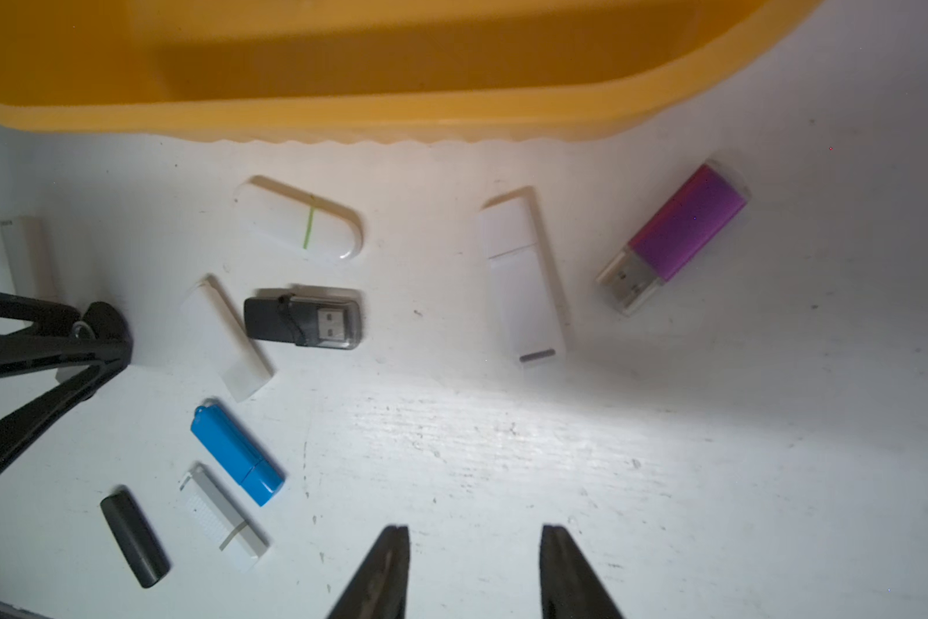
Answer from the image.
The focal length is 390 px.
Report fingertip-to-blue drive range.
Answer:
Approximately 5.7 inches.
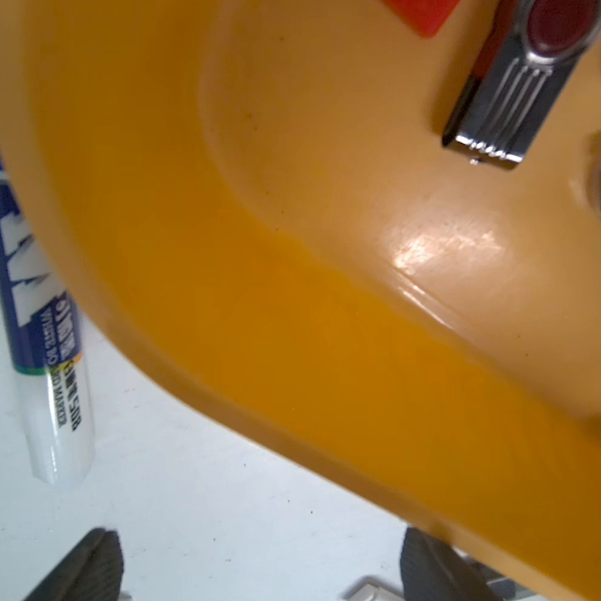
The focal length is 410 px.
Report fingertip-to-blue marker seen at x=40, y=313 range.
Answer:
Approximately 3.2 inches.
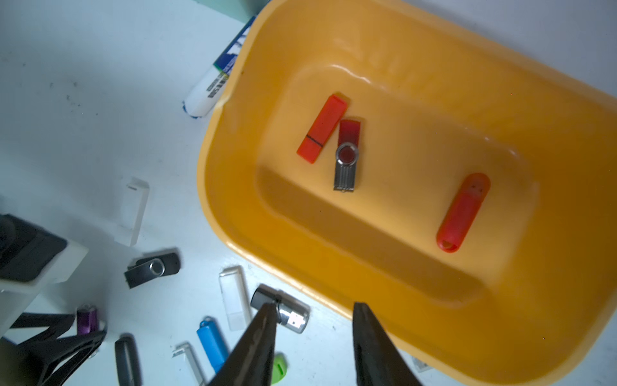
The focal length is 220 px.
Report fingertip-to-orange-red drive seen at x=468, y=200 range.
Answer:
Approximately 6.0 inches.
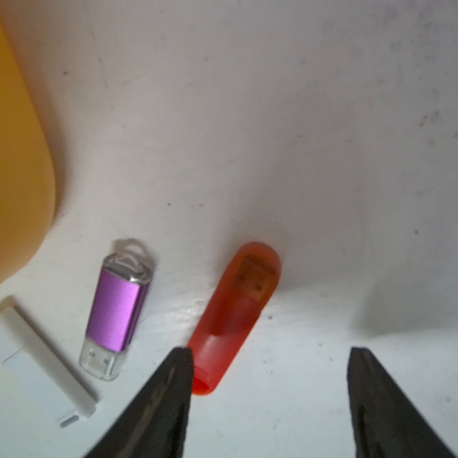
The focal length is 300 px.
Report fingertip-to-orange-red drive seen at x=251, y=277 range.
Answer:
Approximately 1.0 inches.
